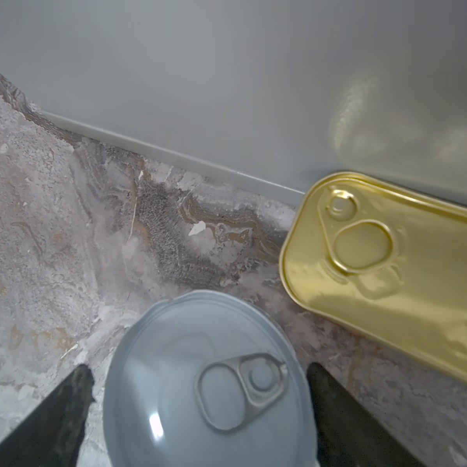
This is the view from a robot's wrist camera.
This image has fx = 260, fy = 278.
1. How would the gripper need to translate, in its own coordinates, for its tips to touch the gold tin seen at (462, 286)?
Right: 91 millimeters, up: 32 millimeters, forward: 8 millimeters
